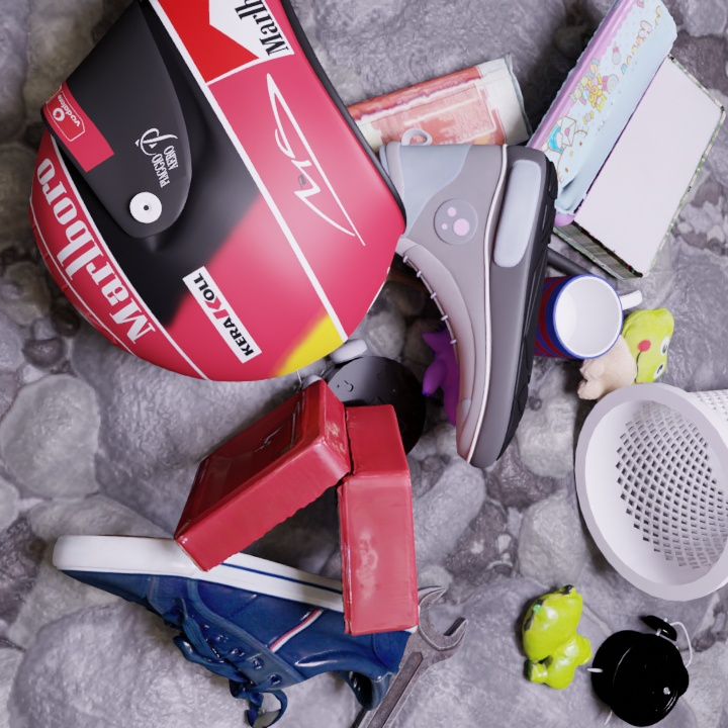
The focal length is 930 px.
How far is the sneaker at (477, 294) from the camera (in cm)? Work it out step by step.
Edge pixels: (475, 143), (475, 467)
Actual size across the view ~ 25.9 cm
Size in the image = 467 - 143 = 324 px
Depth = focal length * actual size / size in the image = 930 * 25.9 / 324 = 74.3 cm
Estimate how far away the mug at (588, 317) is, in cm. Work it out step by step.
Edge pixels: (540, 301), (641, 301)
Actual size across the view ~ 9.3 cm
Size in the image = 641 - 540 = 101 px
Depth = focal length * actual size / size in the image = 930 * 9.3 / 101 = 85.6 cm
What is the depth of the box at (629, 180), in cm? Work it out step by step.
Edge pixels: (706, 89), (593, 262)
Actual size across the view ~ 19.9 cm
Size in the image = sqrt((706 - 593)**2 + (262 - 89)**2) = 207 px
Depth = focal length * actual size / size in the image = 930 * 19.9 / 207 = 89.4 cm
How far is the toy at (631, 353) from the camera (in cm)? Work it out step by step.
Edge pixels: (667, 309), (582, 399)
Actual size across the view ~ 11.8 cm
Size in the image = sqrt((667 - 582)**2 + (399 - 309)**2) = 124 px
Depth = focal length * actual size / size in the image = 930 * 11.8 / 124 = 88.5 cm
